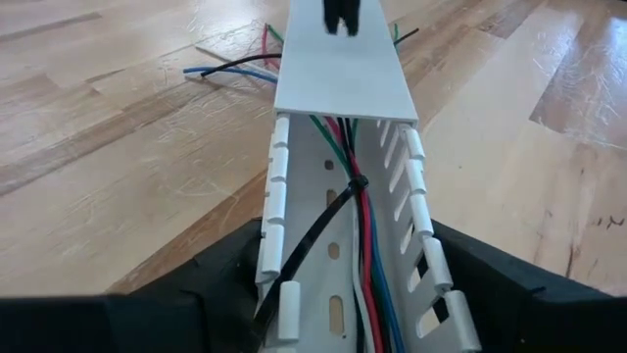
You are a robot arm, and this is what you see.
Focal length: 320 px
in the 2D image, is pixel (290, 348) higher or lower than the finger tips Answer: lower
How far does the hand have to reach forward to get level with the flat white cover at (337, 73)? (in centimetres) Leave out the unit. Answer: 3.1
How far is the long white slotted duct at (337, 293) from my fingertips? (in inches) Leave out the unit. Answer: 0.9
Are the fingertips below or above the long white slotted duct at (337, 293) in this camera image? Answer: above
